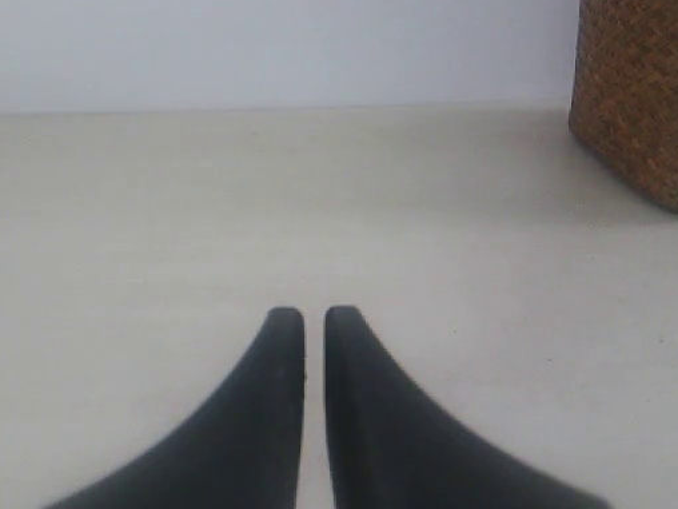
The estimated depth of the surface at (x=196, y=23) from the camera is 62.7 cm.
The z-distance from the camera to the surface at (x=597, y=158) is 57.3 cm.
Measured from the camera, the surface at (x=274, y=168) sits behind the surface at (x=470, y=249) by 10.5 cm.
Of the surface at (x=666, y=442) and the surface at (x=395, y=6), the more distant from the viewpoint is the surface at (x=395, y=6).
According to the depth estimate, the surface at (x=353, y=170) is 56.7 cm from the camera.
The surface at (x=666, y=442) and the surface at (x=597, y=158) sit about 30.2 cm from each other.
